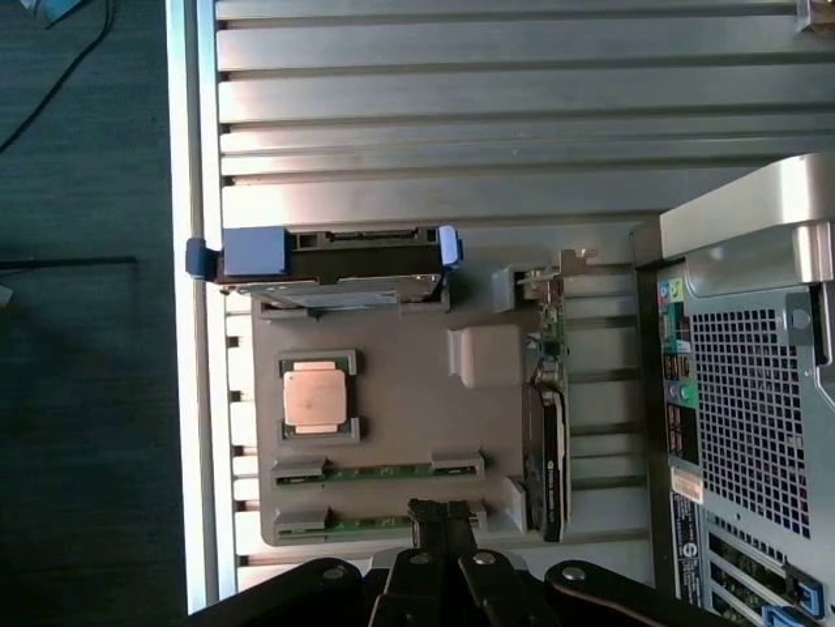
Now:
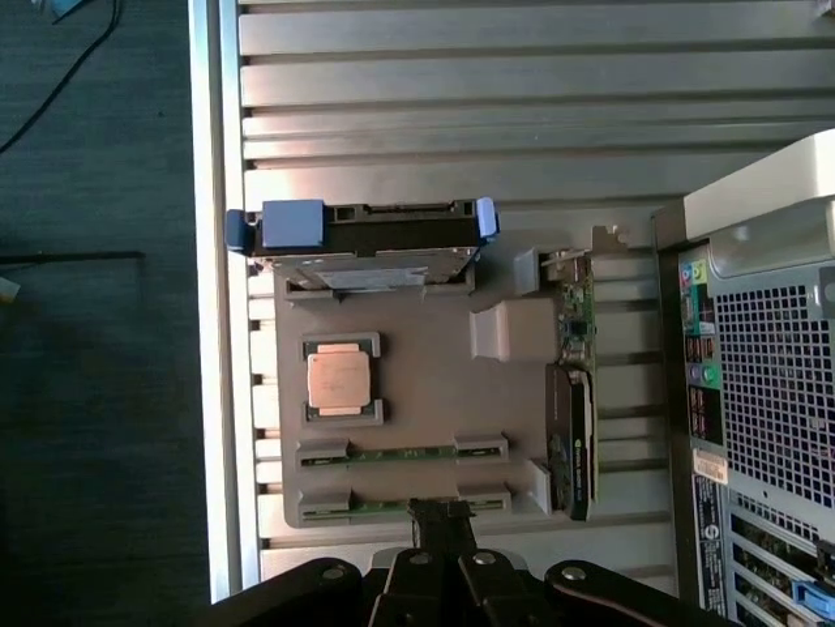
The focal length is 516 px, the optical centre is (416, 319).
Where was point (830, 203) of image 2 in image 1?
[796, 229]
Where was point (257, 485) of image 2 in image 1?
[235, 502]
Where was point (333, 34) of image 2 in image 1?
[311, 49]
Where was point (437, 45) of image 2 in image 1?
[416, 60]
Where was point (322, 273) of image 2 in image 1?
[291, 297]
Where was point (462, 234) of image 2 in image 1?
[425, 261]
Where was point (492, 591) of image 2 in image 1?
on the gripper
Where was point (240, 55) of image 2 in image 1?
[218, 71]
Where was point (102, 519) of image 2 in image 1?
[94, 524]
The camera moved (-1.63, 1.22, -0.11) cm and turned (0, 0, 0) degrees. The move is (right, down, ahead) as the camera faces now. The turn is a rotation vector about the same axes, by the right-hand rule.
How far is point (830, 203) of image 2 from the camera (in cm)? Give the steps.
Same point in image 1: (796, 229)
Lens distortion: small
Corrected for the turn = (796, 229) rotated by (0, 0, 0) degrees = (796, 229)
Disparity in x = 796 - 830 = -34 px
Pixels from centre = 796 - 416 = 380 px
Depth = (focal length × move right - pixels from centre × move ahead) / disparity = (516 × (-1.63) - 380 × (-0.11)) / (-34) = (-841.08 - (-41.8)) / (-34) = -799.28 / (-34) = 23.5 cm
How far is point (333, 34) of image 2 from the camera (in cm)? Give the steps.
Same point in image 1: (311, 49)
Lens distortion: small
Corrected for the turn = (311, 49) rotated by (0, 0, 0) degrees = (311, 49)
Disparity in x = 311 - 333 = -22 px
Pixels from centre = 311 - 416 = -105 px
Depth = (focal length × move right - pixels from centre × move ahead) / disparity = (516 × (-1.63) - (-105) × (-0.11)) / (-22) = (-841.08 - 11.55) / (-22) = -852.63 / (-22) = 38.8 cm
